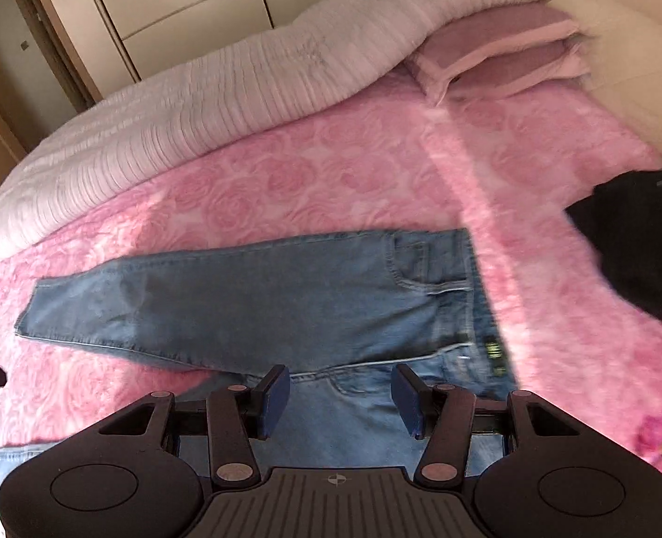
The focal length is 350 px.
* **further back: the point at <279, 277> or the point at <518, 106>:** the point at <518, 106>
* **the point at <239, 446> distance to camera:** 6 centimeters
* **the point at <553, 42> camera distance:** 54 centimeters
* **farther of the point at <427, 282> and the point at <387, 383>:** the point at <427, 282>
